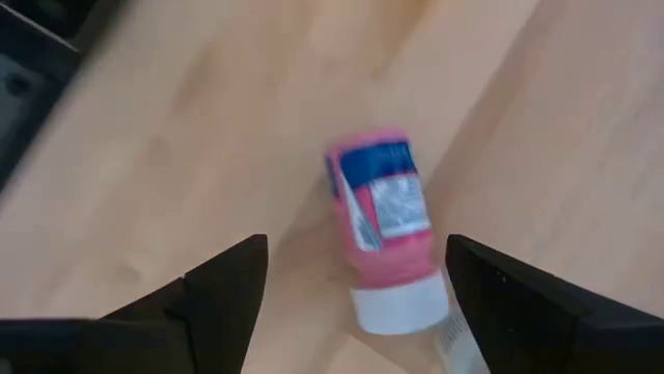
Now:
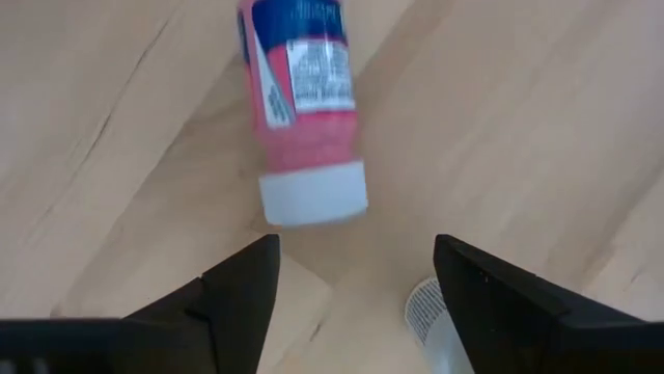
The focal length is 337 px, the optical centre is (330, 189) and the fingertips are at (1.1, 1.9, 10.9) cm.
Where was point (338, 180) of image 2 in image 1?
[422, 292]
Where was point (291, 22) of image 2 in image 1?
[371, 166]
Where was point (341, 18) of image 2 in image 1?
[410, 151]
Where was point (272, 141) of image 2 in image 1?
[364, 262]
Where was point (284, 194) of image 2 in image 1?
[376, 307]
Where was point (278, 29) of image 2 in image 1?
[361, 172]
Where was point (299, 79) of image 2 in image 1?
[382, 211]
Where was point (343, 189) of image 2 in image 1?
[427, 300]
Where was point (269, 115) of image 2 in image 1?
[360, 241]
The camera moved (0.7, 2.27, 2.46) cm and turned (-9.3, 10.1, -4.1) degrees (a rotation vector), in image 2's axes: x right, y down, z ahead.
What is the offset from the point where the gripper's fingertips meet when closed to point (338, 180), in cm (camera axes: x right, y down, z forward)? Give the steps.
Same point in image 1: (422, 292)
Lens distortion: small
With the camera's turn undone = (422, 292) rotated by (9.3, -10.1, 4.1) degrees = (353, 236)
Disparity in y = 236 - 180 = 56 px
Pixels from centre = 236 - 189 = 47 px
Depth = (focal length * move down - pixels from centre * move ahead) / disparity = (337 * 2.27 - 47 * 2.46) / 56 = (764.99 - 115.62) / 56 = 649.37 / 56 = 11.6 cm
Right of the camera = (x - centre x) * depth / focal length = (338 - 330) * 11.6 / 337 = 0.3 cm
Down from the camera = (y - centre y) * depth / focal length = (180 - 189) * 11.6 / 337 = -0.3 cm
Offset = (right, down, depth) - fingertips = (0.3, -0.3, 11.6) - (1.1, 1.9, 10.9) = (-0.8, -2.2, 0.7) cm
Between the fingers? maybe
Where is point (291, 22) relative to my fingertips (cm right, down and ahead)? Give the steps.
Same point in image 1: (371, 166)
Lens distortion: small
With the camera's turn undone = (371, 166) rotated by (9.3, -10.1, 4.1) degrees = (315, 111)
Disparity in y = 111 - 22 = 89 px
Pixels from centre = 111 - 189 = -78 px
Depth = (focal length * move down - pixels from centre * move ahead) / disparity = (337 * 2.27 - (-78) * 2.46) / 89 = (764.99 - (-191.88)) / 89 = 956.87 / 89 = 10.8 cm
Right of the camera = (x - centre x) * depth / focal length = (291 - 330) * 10.8 / 337 = -1.2 cm
Down from the camera = (y - centre y) * depth / focal length = (22 - 189) * 10.8 / 337 = -5.4 cm
Offset = (right, down, depth) - fingertips = (-1.2, -5.4, 10.8) - (1.1, 1.9, 10.9) = (-2.3, -7.3, -0.1) cm
Between the fingers? no
